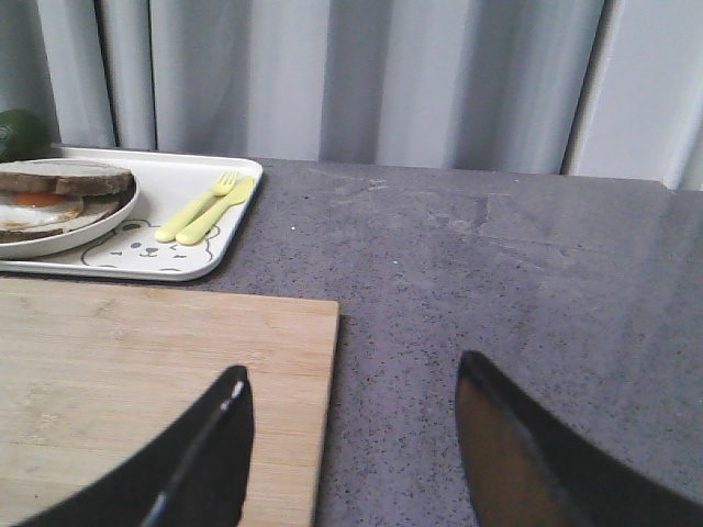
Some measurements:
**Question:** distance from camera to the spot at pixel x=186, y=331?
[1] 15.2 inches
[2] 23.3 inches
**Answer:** [1]

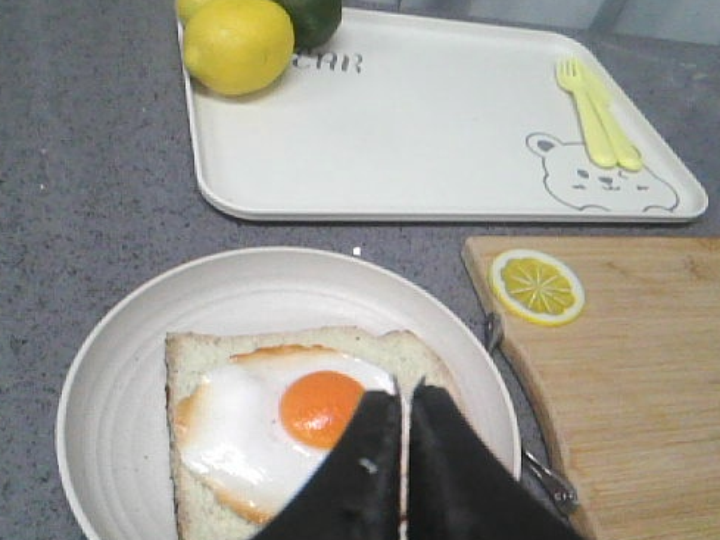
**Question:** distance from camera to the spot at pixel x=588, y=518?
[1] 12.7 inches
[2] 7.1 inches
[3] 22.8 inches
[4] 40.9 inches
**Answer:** [1]

